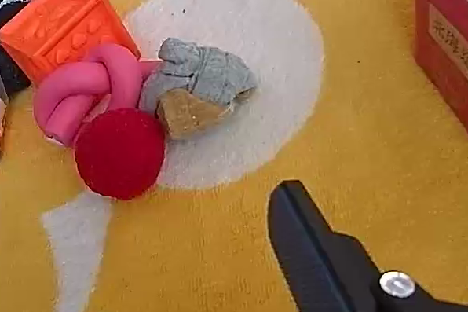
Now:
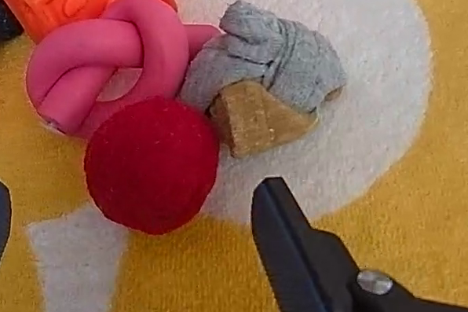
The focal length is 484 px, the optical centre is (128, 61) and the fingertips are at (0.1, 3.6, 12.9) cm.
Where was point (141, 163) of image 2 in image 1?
[111, 154]
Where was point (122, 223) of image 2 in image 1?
[104, 195]
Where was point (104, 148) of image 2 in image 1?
[86, 148]
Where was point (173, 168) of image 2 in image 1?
[130, 149]
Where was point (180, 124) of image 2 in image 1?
[132, 121]
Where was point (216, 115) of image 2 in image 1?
[160, 115]
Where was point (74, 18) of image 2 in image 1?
[63, 64]
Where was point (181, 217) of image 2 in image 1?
[143, 187]
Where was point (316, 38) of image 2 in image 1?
[226, 56]
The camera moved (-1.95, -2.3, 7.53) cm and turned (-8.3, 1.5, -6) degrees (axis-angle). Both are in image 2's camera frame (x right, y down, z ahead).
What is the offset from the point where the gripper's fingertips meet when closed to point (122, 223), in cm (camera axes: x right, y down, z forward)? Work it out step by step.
In image 1: (104, 195)
Lens distortion: small
With the camera's turn undone = (104, 195) rotated by (8.3, -1.5, 6) degrees = (82, 118)
Disparity in y = 118 - 223 = -105 px
Pixels from centre = 118 - 61 = 57 px
Depth = (focal length × move down - pixels from centre × move ahead) / disparity = (484 × (-2.3) - 57 × 7.53) / (-105) = (-1113.2 - 429.21) / (-105) = -1542.41 / (-105) = 14.7 cm
Right of the camera ≈ -0.2 cm
Down from the camera ≈ 5.1 cm
Offset = (right, down, depth) - fingertips = (-0.2, 5.1, 14.7) - (0.1, 3.6, 12.9) = (-0.3, 1.5, 1.8) cm
Between the fingers? no
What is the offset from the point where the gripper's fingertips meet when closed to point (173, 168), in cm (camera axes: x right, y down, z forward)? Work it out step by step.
In image 1: (130, 149)
Lens distortion: small
With the camera's turn undone = (130, 149) rotated by (8.3, -1.5, 6) degrees = (112, 77)
Disparity in y = 77 - 168 = -91 px
Pixels from centre = 77 - 61 = 16 px
Depth = (focal length × move down - pixels from centre × move ahead) / disparity = (484 × (-2.3) - 16 × 7.53) / (-91) = (-1113.2 - 120.48) / (-91) = -1233.68 / (-91) = 13.6 cm
Right of the camera = (x - centre x) × depth / focal length = (173 - 128) × 13.6 / 484 = 1.3 cm
Down from the camera = (y - centre y) × depth / focal length = (168 - 61) × 13.6 / 484 = 3.0 cm
Offset = (right, down, depth) - fingertips = (1.3, 3.0, 13.6) - (0.1, 3.6, 12.9) = (1.2, -0.6, 0.7) cm
Between the fingers? maybe
